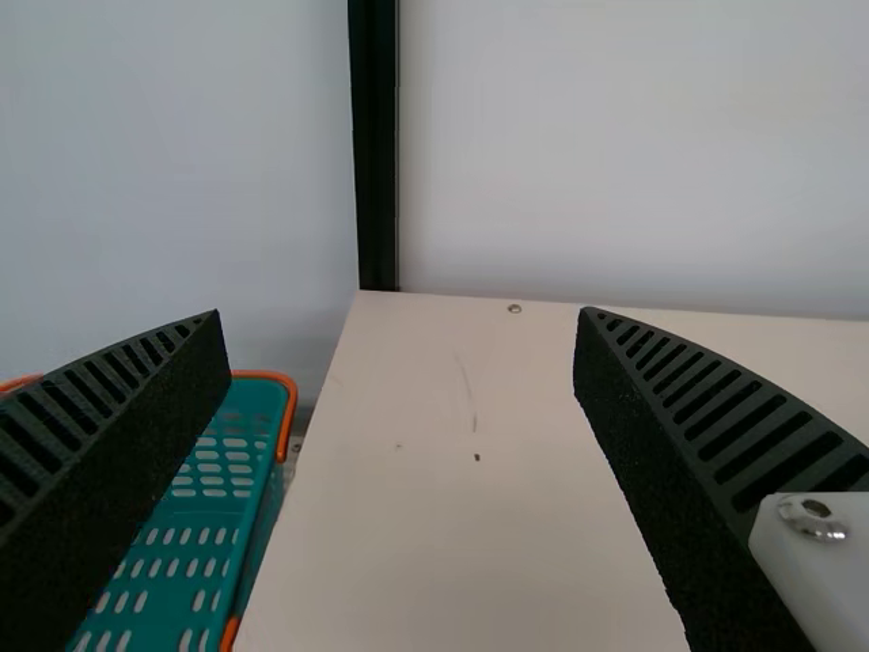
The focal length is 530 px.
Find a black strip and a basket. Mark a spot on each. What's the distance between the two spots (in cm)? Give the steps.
Black strip: at (384, 128), depth ~ 49.2 cm
Basket: at (177, 594), depth ~ 51.0 cm
Gap across the image ~ 49.0 cm
Depth gap = 51.0 - 49.2 = 1.8 cm
Distance = sqrt(gap across the image**2 + depth gap**2) = sqrt(49.0**2 + 1.8**2) = 49.0 cm
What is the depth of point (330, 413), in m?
0.416
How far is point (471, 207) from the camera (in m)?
0.563
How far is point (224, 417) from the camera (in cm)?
52.8
